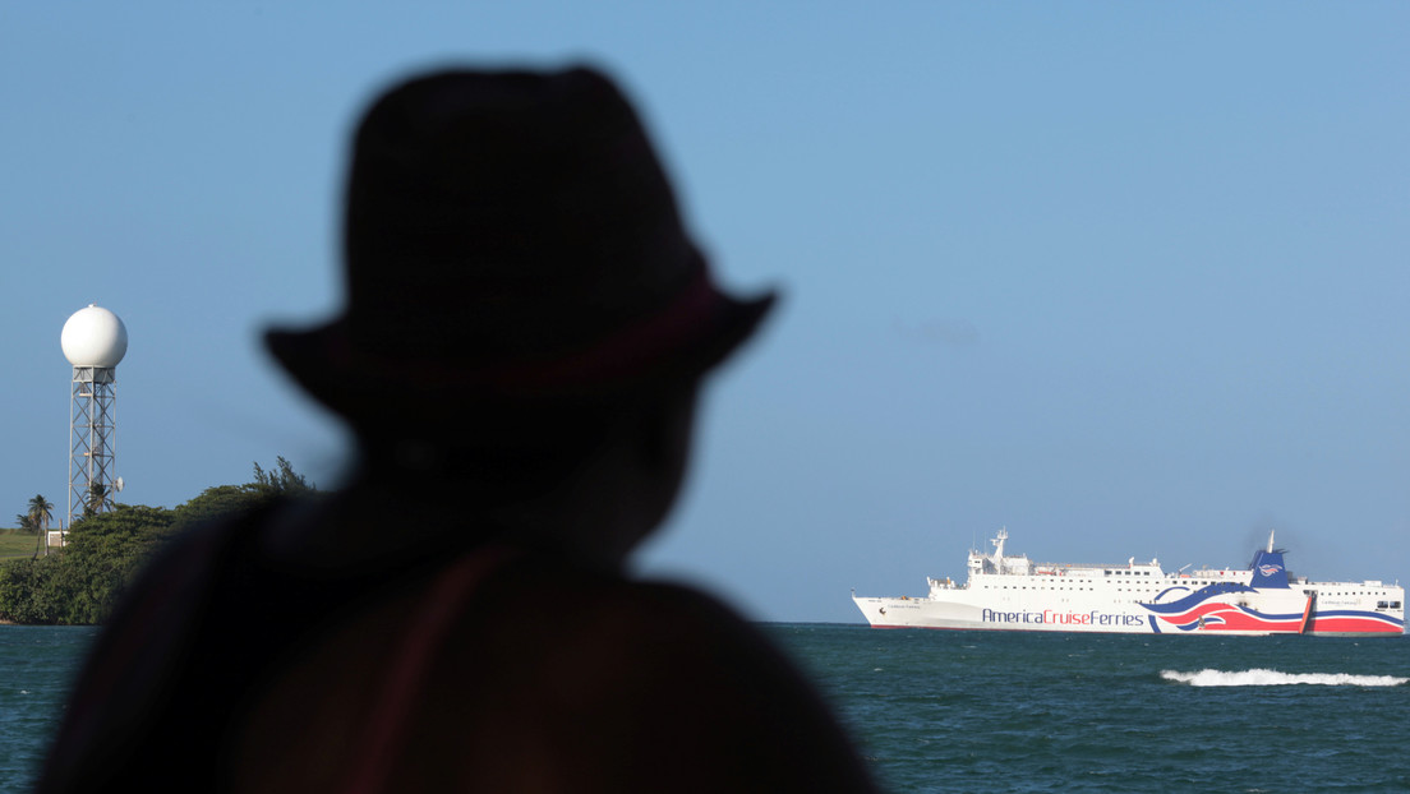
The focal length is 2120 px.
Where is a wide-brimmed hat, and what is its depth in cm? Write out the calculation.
Location: (511, 254)
Opposite edges: (266, 335), (773, 296)
Apparent size = sqrt((773 - 266)**2 + (335 - 296)**2) = 508 px
Real size ~ 26.0 cm
Depth = focal length * real size / apparent size = 2120 * 26.0 / 508 = 108.5 cm
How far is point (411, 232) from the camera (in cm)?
108.6
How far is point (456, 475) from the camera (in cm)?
109.1
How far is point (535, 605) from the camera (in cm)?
99.2
